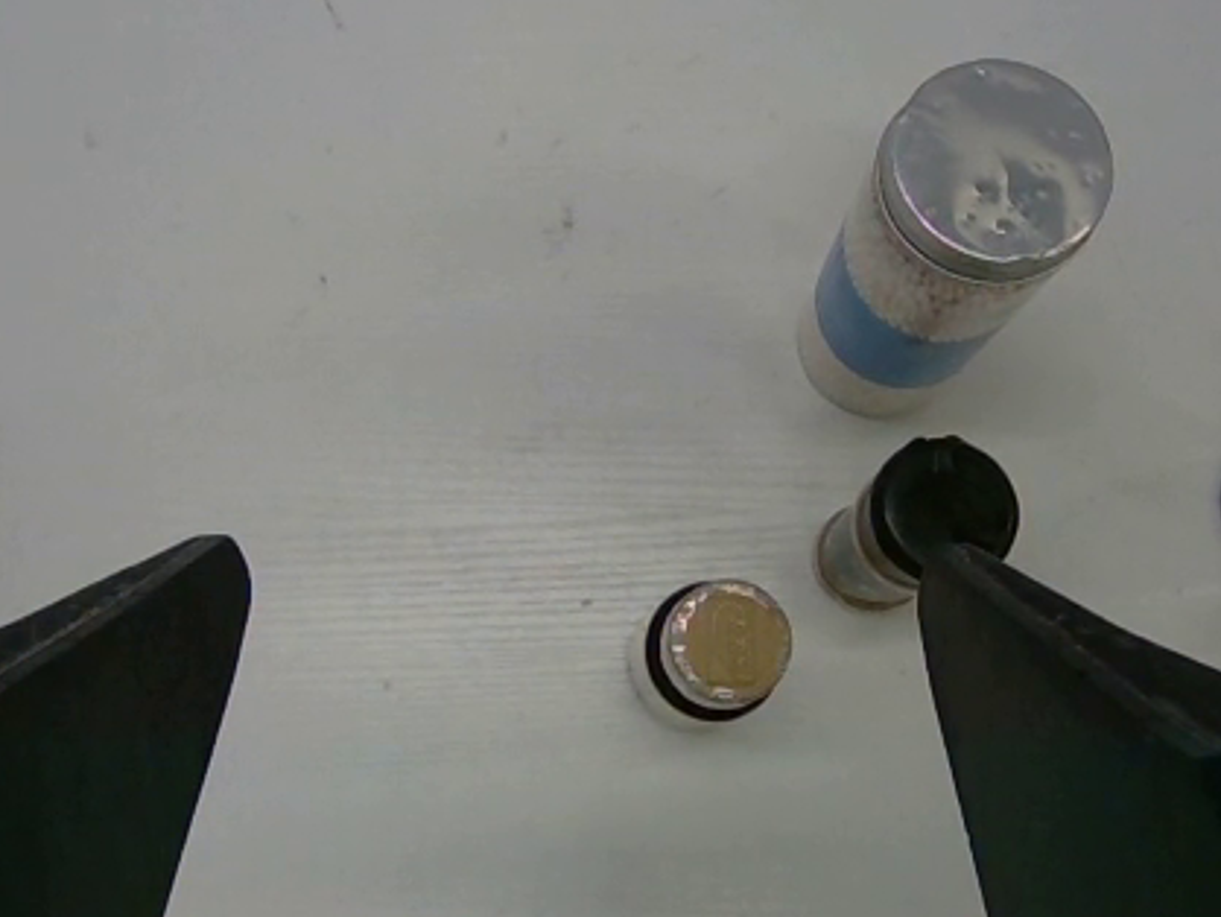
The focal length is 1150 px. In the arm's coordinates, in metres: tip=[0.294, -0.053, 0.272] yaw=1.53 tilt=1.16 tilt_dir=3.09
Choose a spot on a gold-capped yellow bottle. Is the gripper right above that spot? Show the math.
Gold-capped yellow bottle: at (725, 649)
Where the gripper would land: (592, 690)
Offset right in the picture ≈ 0.030 m
Offset up in the picture ≈ -0.001 m
Picture right, in the arm's axes = (cos(yaw), sin(yaw)) = (cos(1.53), sin(1.53)) = (0.041, 0.999)
Picture up, in the arm's axes = (-sin(yaw), cos(yaw)) = (-0.999, 0.041)
Move = offset right × picture right + offset up × picture up = 0.030 × (0.041, 0.999) + (-0.001) × (-0.999, 0.041) = (0.002, 0.030) m
Goal = tip + move = (0.294, -0.053) + (0.002, 0.030) = (0.296, -0.023) m
Length of the move = √(0.002² + 0.030²) = 0.030 m
Lined up (within 0.02 m)? 0.030 ≥ 0.02, so no
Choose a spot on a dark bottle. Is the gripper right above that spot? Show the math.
Dark bottle: at (930, 512)
Where the gripper would land: (592, 690)
Offset right in the picture ≈ 0.090 m
Offset up in the picture ≈ 0.041 m
Picture right, in the arm's axes = (cos(yaw), sin(yaw)) = (cos(1.53), sin(1.53)) = (0.041, 0.999)
Picture up, in the arm's axes = (-sin(yaw), cos(yaw)) = (-0.999, 0.041)
Move = offset right × picture right + offset up × picture up = 0.090 × (0.041, 0.999) + 0.041 × (-0.999, 0.041) = (-0.037, 0.092) m
Goal = tip + move = (0.294, -0.053) + (-0.037, 0.092) = (0.257, 0.039) m
Length of the move = √((-0.037)² + 0.092²) = 0.099 m
Lined up (within 0.02 m)? 0.099 ≥ 0.02, so no
